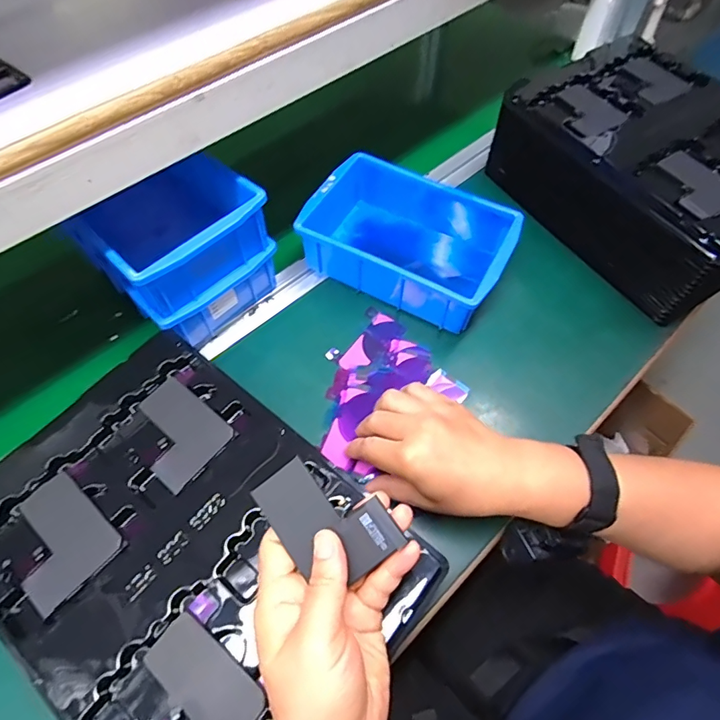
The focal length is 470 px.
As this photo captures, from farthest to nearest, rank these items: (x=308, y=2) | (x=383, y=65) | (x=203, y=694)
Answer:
(x=383, y=65), (x=308, y=2), (x=203, y=694)

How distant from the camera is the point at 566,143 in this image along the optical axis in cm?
48.5

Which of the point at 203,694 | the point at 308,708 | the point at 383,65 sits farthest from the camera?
the point at 383,65

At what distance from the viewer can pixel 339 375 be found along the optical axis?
0.449m

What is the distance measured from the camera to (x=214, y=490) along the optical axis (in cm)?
33.1

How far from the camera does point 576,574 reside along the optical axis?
50.3cm

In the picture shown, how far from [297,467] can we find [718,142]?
1.734 feet

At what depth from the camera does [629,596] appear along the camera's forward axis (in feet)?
1.659

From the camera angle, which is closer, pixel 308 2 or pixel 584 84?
pixel 308 2

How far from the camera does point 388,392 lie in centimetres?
37.5

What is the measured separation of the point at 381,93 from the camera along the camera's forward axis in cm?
103.3

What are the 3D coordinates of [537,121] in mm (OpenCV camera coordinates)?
(191, -257, 505)

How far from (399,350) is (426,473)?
0.162 m

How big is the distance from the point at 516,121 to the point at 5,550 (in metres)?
0.609

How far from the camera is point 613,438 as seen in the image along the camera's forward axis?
39.70 inches

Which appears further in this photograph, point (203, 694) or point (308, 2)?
point (308, 2)

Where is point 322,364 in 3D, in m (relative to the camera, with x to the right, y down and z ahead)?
(-0.037, 0.004, 0.455)

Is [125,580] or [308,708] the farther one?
[125,580]

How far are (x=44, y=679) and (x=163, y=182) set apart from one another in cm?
43.7

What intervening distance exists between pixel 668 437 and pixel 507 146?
690 mm

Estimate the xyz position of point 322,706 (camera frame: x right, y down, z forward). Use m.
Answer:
(-0.017, 0.162, 0.219)

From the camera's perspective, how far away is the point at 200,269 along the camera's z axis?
0.401m

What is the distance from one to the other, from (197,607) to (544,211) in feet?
1.711
